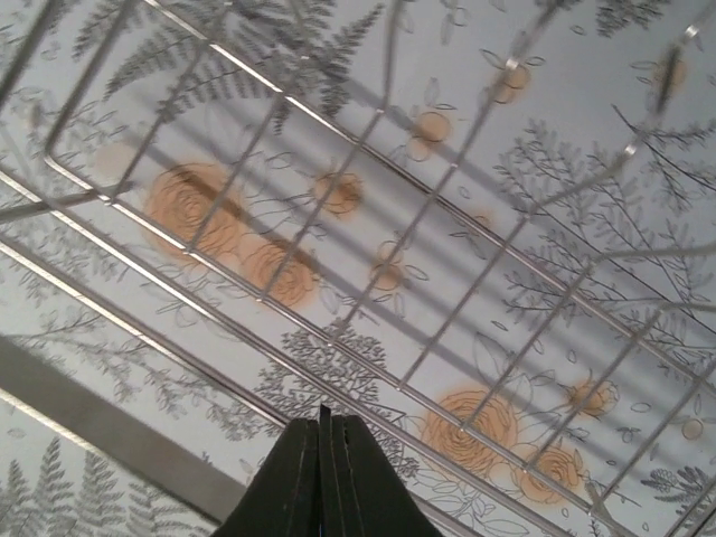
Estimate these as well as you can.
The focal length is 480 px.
From the camera, how far is the spot at x=251, y=195? No need to be exact.
Answer:
19 cm
Out of the spot at x=439, y=497 and the spot at x=354, y=85, which is closer in?
Answer:
The spot at x=354, y=85
Along the viewing direction, how far away is the spot at x=281, y=145? No need to be exact.
Answer:
19 cm
